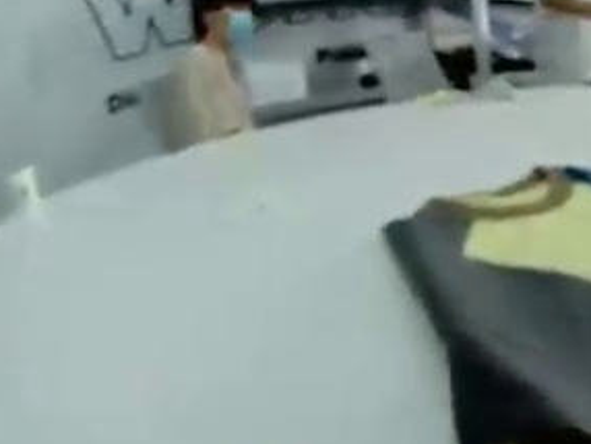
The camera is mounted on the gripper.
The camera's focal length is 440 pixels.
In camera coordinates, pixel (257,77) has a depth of 222 centimeters.
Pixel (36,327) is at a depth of 29 centimeters.
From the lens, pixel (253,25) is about 147 centimeters away.
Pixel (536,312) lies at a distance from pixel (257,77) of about 222 centimeters.
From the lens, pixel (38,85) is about 212 centimeters away.
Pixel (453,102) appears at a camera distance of 92 centimeters.
